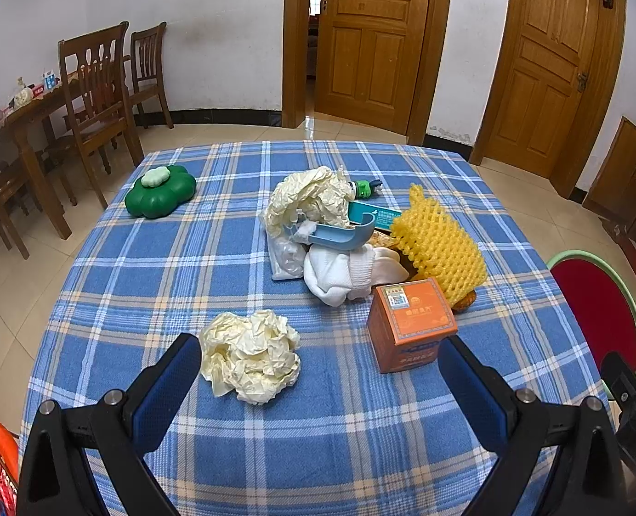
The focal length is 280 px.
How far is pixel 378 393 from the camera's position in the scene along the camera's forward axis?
176 millimetres

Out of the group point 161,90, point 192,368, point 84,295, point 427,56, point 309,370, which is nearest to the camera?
point 192,368

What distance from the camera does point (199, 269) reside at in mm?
246

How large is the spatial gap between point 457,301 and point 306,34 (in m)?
2.02

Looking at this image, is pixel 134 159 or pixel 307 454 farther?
pixel 134 159

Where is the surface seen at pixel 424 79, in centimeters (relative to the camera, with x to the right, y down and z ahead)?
(65.2, -109.6, 139.1)

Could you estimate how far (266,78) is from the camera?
5.282 feet

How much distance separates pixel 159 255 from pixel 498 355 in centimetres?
32.8

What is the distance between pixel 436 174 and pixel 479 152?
165.0 centimetres

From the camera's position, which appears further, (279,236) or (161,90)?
(161,90)

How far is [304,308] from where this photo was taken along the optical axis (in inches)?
8.78

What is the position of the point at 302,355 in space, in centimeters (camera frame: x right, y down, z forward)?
(-1.2, 7.0, 19.5)

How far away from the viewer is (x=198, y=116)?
1892mm

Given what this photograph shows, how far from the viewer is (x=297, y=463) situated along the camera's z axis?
5.59 inches

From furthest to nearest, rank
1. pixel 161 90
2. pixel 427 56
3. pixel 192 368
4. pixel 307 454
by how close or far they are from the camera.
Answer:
pixel 161 90 → pixel 427 56 → pixel 307 454 → pixel 192 368

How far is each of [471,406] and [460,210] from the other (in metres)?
0.30

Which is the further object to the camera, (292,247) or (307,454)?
(292,247)

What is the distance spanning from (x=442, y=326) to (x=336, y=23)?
219.2cm

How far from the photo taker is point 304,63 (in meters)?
1.65

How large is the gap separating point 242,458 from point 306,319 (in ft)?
0.38

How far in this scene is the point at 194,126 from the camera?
1.92m

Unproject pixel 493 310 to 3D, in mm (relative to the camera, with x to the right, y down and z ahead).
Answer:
(162, 49, 222)

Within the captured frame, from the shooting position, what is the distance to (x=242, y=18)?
1.29m
